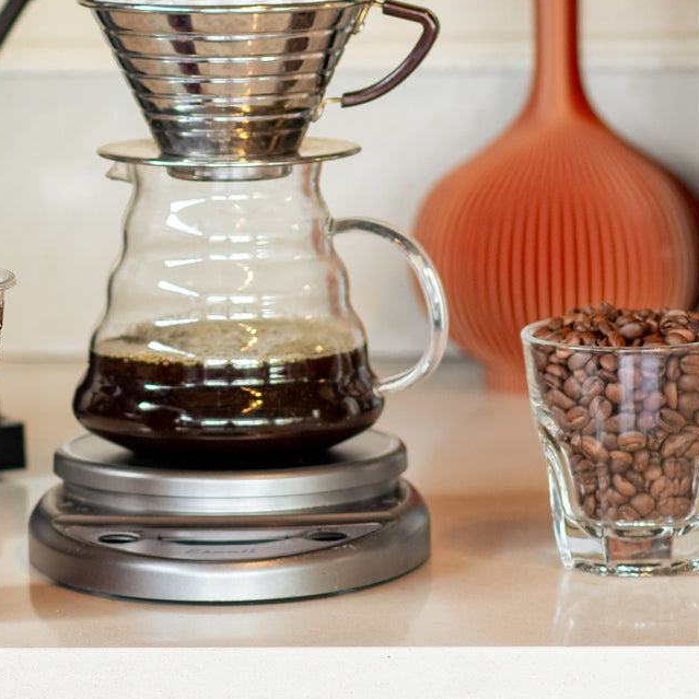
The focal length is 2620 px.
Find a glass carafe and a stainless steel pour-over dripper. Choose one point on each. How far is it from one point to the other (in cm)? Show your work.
Glass carafe: pixel (237, 314), depth ≈ 101.2 cm
Stainless steel pour-over dripper: pixel (243, 67), depth ≈ 97.1 cm
Offset in the image plane ≈ 9.3 cm
Depth offset = 101.2 - 97.1 = 4.1 cm
Total distance = √(offset in the image plane² + depth offset²) = √(9.3² + 4.1²) = 10.2 cm
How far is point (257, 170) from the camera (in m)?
1.006
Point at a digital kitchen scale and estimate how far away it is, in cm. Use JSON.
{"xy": [229, 525], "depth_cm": 98.4}
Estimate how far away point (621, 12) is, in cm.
141.2
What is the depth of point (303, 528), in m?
0.989
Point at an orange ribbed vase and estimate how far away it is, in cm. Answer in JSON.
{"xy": [557, 201], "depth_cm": 130.5}
